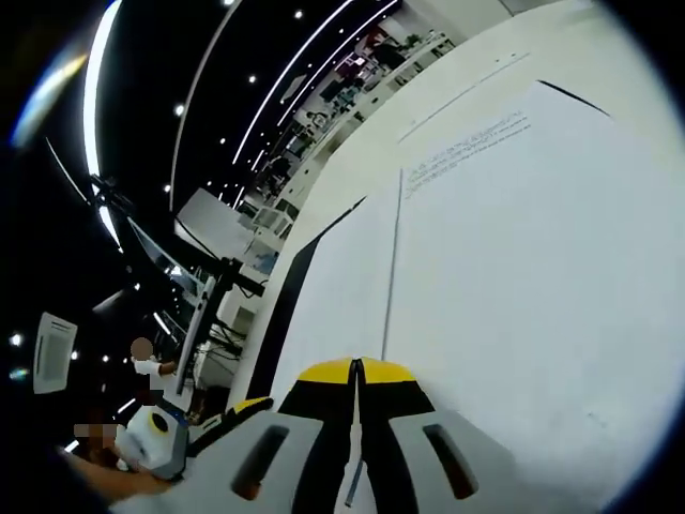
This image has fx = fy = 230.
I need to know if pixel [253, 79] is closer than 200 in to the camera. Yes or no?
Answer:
yes
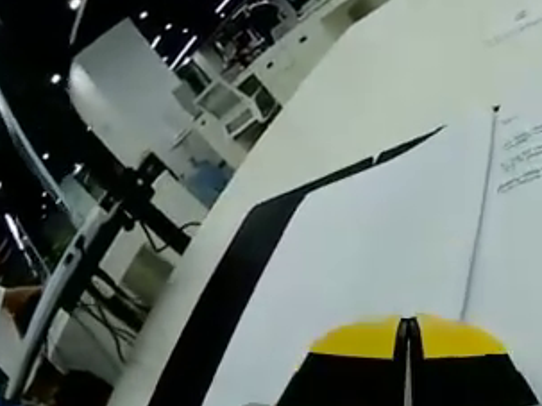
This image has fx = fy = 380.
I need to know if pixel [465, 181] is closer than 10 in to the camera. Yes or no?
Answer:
yes
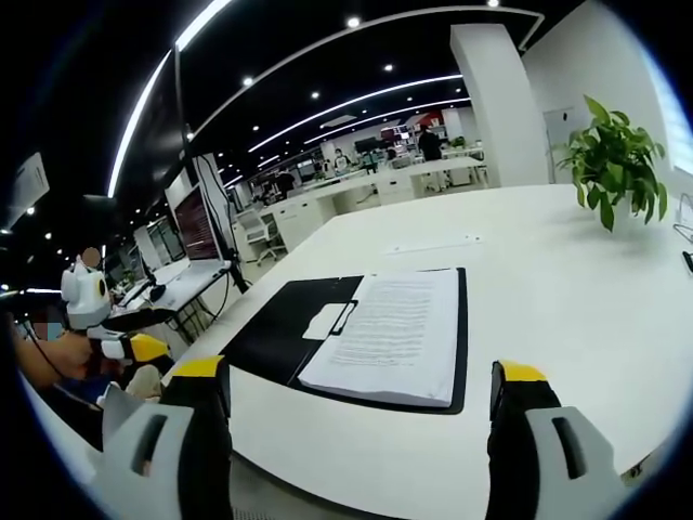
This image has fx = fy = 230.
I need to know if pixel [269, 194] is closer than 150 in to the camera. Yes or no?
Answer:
no
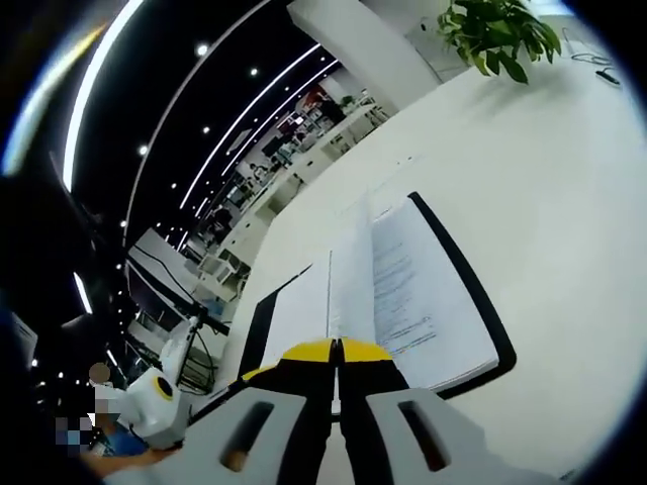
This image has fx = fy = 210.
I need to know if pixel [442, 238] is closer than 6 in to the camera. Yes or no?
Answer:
no
